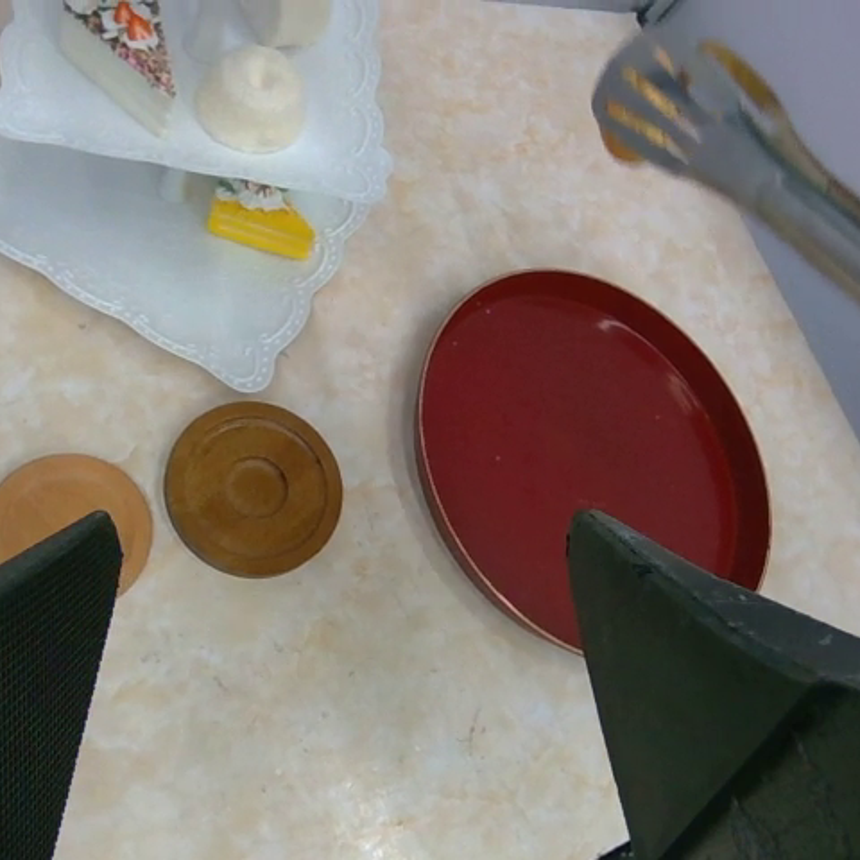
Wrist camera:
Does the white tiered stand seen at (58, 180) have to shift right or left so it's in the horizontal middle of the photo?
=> right
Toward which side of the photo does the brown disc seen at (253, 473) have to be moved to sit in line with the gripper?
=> right
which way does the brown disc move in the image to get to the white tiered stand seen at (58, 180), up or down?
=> up
